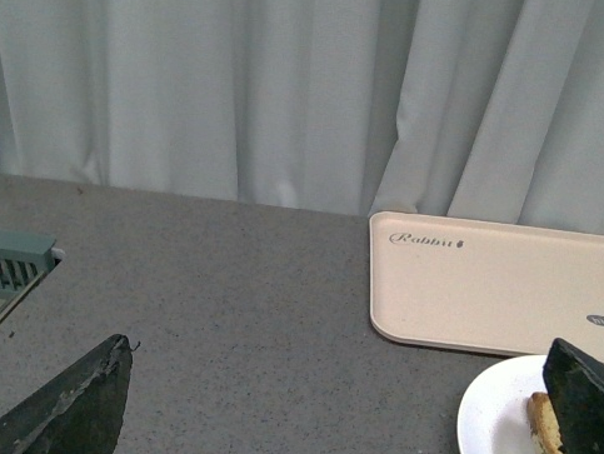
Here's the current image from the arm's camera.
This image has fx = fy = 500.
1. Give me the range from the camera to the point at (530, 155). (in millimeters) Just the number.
654
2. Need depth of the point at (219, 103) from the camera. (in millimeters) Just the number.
676
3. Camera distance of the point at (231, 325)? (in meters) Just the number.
0.505
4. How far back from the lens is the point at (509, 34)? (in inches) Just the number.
23.6
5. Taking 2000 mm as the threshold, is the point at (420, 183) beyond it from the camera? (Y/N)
N
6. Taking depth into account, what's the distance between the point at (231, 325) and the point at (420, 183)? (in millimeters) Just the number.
336
